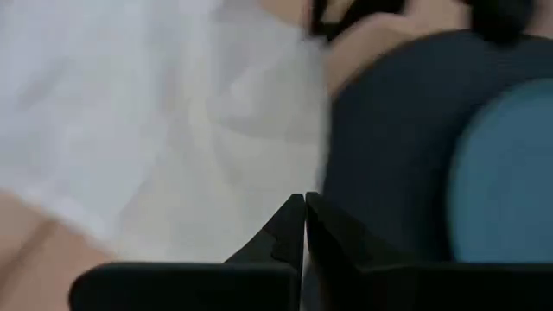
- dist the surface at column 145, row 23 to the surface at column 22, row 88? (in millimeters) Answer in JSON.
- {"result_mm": 109}
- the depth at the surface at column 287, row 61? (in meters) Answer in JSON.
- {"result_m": 0.244}
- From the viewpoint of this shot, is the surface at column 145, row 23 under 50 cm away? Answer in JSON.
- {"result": true}
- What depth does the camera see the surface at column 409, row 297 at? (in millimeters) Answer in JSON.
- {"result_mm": 38}
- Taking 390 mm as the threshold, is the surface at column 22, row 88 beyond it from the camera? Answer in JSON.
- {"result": false}
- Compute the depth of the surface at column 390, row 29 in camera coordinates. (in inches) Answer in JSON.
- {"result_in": 10.3}
